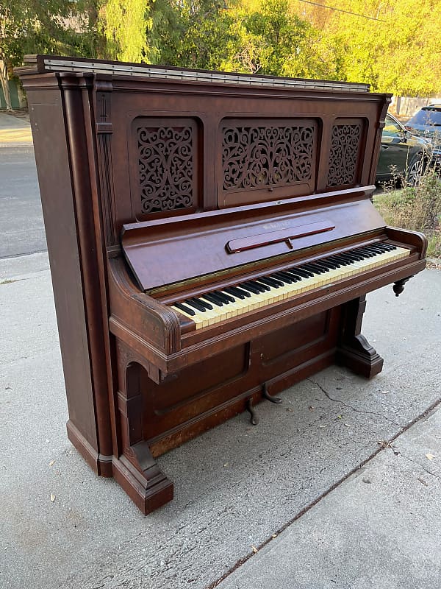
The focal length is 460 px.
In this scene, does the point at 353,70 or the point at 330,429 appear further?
the point at 353,70

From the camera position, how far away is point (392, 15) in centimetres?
1344

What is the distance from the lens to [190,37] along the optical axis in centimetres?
1398

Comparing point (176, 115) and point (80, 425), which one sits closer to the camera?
point (176, 115)

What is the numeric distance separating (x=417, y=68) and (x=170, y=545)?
1498 cm

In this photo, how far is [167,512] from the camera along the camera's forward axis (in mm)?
2064

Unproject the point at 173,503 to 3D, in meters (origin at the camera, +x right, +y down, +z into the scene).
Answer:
(-0.21, 0.96, 2.11)

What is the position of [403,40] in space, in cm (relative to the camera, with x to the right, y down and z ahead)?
(514, -712, 1298)

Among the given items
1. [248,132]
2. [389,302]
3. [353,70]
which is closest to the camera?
[248,132]

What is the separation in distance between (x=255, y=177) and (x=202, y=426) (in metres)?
1.35

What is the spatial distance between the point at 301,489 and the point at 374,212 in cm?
170

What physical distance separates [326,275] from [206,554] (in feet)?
4.39

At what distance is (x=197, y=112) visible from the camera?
1912 mm

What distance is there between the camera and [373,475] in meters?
2.32

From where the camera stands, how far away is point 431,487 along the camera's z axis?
2260 millimetres

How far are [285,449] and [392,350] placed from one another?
1470 millimetres

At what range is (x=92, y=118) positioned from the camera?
161 centimetres

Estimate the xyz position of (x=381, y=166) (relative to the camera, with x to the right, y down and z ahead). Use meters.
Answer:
(3.02, -2.41, 8.67)

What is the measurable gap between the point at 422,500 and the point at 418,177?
15.6ft

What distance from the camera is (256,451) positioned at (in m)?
2.45

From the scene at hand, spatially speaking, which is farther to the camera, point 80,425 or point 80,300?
point 80,425

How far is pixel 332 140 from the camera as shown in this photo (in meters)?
2.60

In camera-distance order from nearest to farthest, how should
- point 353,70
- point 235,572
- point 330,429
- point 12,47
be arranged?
1. point 235,572
2. point 330,429
3. point 353,70
4. point 12,47
